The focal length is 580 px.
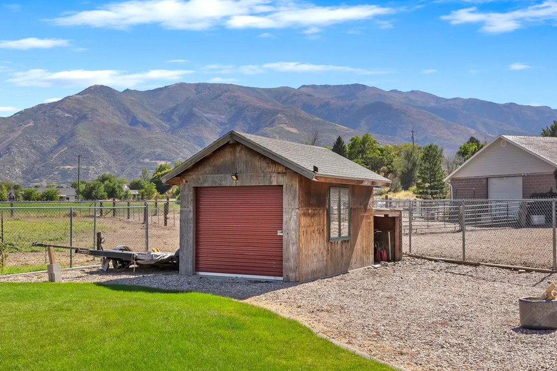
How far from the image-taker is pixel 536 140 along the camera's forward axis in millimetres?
38477

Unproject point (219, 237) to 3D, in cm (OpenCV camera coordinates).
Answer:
(-157, 139, 1531)

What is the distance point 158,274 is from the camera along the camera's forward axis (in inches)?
621

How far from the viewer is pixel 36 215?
50.8 metres

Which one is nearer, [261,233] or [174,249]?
[261,233]

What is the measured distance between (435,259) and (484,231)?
10.7m

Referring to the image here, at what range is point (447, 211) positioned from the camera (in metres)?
36.4

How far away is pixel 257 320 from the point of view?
943 cm

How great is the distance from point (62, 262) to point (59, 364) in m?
11.8

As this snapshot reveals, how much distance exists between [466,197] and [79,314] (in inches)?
1351

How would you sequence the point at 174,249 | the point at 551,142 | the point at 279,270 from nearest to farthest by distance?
the point at 279,270, the point at 174,249, the point at 551,142

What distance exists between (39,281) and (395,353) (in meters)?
9.74

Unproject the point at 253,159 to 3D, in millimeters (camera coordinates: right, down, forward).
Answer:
(-654, -679, 14792)

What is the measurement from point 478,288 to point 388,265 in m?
4.26

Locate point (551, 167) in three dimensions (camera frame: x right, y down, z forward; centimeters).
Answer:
(1598, -106, 3409)

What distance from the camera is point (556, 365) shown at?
301 inches

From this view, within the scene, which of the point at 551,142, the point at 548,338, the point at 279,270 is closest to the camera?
the point at 548,338

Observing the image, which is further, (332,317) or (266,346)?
(332,317)

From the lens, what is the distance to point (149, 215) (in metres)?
51.7

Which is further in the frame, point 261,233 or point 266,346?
point 261,233

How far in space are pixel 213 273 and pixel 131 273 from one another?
2.45 meters

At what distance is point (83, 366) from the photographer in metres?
7.53

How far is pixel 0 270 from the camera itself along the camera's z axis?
16.4m
